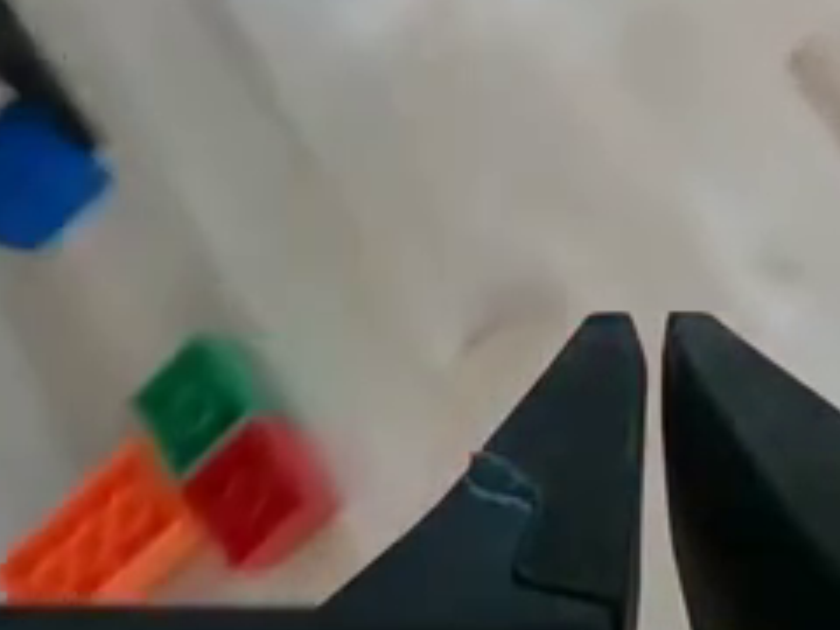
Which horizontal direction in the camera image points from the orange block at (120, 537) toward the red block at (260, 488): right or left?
Right.
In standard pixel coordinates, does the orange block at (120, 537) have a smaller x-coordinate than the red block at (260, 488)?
Yes.
